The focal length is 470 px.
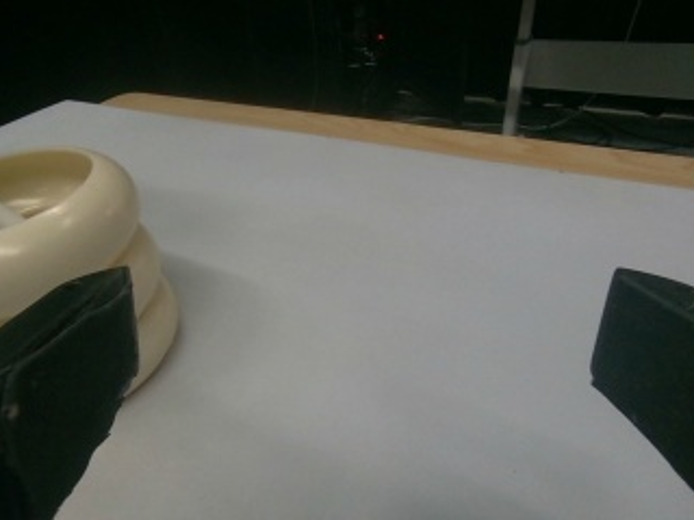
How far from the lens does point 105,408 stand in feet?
0.23

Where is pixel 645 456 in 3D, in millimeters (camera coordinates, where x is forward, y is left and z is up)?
(185, -113, -74)

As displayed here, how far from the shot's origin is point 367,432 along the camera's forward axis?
0.20m

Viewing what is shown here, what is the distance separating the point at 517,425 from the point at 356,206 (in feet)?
0.62

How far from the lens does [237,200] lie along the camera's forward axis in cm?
35.7

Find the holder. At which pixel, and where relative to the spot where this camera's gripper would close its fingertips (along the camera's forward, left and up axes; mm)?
[20, 250], offset (40, 112, 10)

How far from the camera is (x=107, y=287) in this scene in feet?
0.24

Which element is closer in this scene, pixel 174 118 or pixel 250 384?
pixel 250 384

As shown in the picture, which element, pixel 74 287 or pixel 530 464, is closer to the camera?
pixel 74 287

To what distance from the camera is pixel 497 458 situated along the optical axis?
0.19 m

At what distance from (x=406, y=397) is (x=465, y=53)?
66.55 inches

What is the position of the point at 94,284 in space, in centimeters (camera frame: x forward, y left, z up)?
(7.2, 4.0, -0.4)

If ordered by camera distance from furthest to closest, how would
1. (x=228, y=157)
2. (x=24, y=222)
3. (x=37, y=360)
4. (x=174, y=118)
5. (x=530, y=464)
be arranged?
(x=174, y=118), (x=228, y=157), (x=530, y=464), (x=24, y=222), (x=37, y=360)

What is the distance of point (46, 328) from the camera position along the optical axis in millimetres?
60

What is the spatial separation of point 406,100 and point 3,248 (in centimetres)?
198.7

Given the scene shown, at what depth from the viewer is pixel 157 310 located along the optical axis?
21.7 cm

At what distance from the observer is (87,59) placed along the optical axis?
1005mm

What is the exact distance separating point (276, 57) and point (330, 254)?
1406 millimetres
